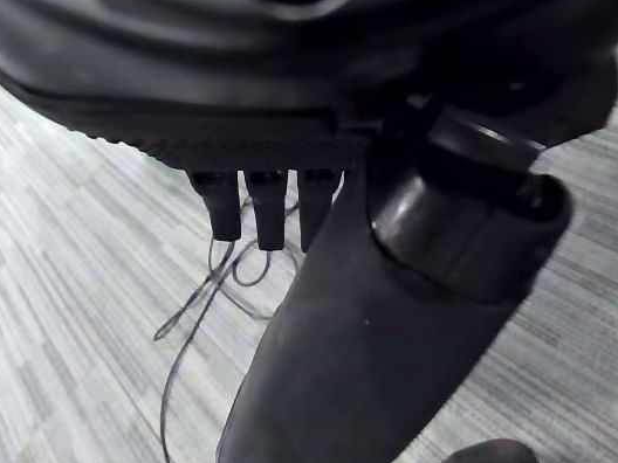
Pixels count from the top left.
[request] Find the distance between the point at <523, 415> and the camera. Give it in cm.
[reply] I'd say 44.3 centimetres.
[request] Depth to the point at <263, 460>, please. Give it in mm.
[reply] The camera is 88 millimetres from the point at <263, 460>.
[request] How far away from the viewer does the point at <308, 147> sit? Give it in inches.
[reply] Approximately 2.6 inches.
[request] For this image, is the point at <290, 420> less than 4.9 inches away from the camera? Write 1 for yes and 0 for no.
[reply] 1
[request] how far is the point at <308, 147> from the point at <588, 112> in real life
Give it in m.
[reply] The distance is about 0.049 metres.
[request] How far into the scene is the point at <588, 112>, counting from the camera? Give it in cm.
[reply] About 6.2 centimetres.
